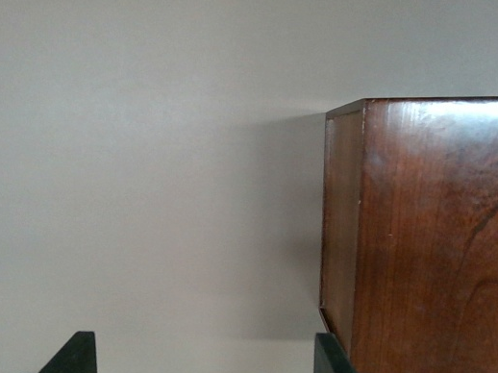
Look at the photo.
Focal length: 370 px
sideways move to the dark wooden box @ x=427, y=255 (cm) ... 23.9 to the right
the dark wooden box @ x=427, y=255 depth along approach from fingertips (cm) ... 26.2
